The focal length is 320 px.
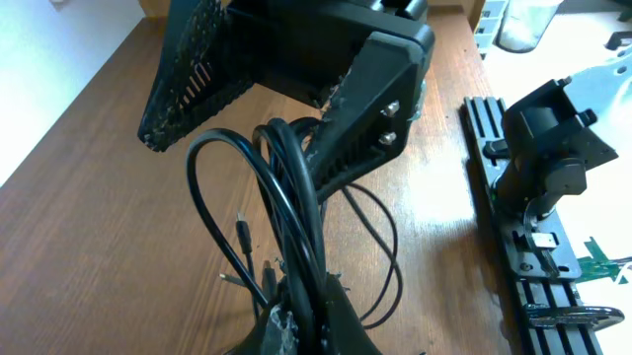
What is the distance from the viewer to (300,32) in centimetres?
14.7

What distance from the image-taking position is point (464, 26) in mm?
687

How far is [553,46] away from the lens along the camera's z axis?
6.575 feet

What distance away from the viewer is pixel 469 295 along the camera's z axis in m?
0.355

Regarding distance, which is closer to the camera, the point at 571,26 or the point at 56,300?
the point at 56,300

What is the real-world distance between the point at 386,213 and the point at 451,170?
12.2 centimetres

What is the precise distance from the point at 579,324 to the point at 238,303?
1.174 feet

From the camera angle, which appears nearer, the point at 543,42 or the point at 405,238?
the point at 405,238

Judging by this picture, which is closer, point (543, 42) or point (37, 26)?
point (37, 26)

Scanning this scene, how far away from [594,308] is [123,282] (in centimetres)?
51.8

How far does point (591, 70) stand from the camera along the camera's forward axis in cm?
27.1

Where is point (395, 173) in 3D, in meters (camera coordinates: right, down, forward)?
(0.114, -0.007, 0.465)

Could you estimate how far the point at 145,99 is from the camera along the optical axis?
62.4cm

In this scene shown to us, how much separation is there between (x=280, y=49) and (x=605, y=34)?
2.779m

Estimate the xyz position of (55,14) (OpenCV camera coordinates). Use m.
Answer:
(-0.493, -0.310, 0.600)

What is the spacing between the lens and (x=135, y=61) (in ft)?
2.332

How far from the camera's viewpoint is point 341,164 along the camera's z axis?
13.8cm

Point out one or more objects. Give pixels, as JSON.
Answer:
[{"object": "strands", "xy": [295, 206]}]
